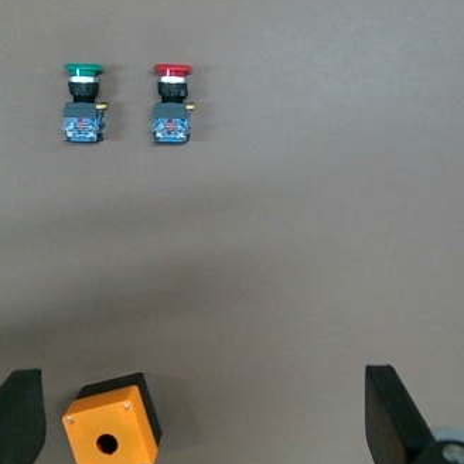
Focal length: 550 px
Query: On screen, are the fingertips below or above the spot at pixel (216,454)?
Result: above
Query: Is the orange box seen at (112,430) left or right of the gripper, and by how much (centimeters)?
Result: left: 11 cm
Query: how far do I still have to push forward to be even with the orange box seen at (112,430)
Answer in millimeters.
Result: around 352 mm
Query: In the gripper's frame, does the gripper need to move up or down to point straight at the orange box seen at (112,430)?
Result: down
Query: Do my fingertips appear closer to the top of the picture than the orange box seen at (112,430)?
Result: yes
